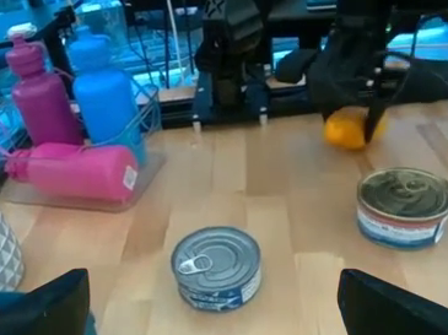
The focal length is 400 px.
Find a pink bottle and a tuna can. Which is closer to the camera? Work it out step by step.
Pink bottle: pixel (69, 171), depth ≈ 50.9 cm
Tuna can: pixel (216, 269), depth ≈ 38.1 cm
Comparison: 38.1 < 50.9
Closer: tuna can
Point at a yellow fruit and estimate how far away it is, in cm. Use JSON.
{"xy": [345, 122], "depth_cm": 51.8}
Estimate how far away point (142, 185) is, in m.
0.564
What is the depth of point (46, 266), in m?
0.466
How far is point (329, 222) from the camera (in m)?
0.455
